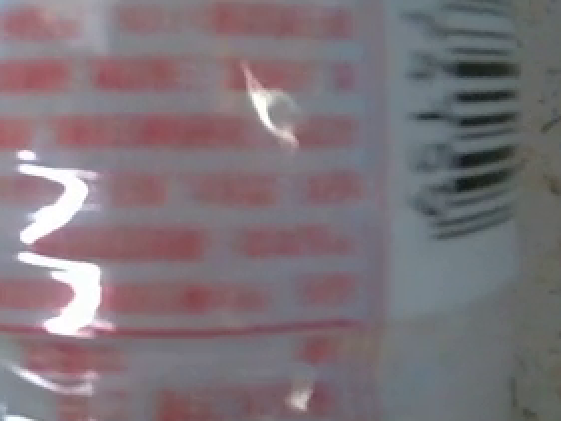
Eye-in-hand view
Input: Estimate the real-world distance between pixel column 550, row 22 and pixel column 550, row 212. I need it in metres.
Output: Just about 0.022 m.
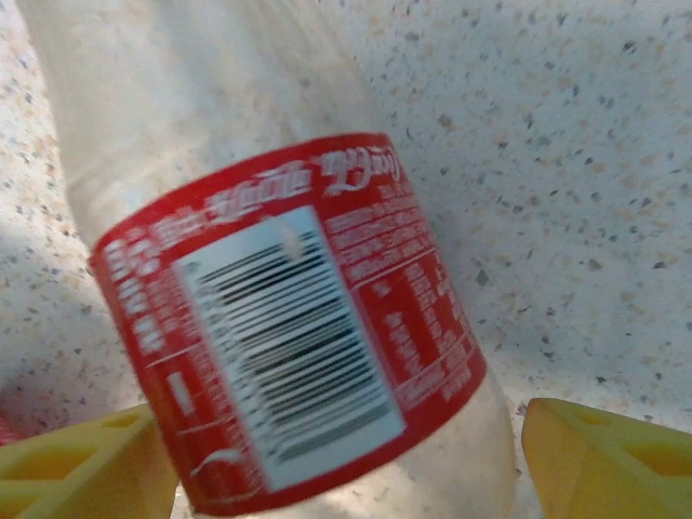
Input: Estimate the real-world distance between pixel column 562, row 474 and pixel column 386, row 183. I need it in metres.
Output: Just about 0.063 m.
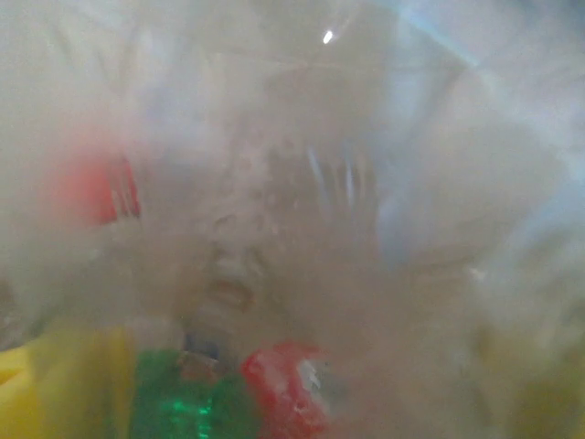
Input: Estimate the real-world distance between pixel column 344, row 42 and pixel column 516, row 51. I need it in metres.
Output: Just about 0.199 m.
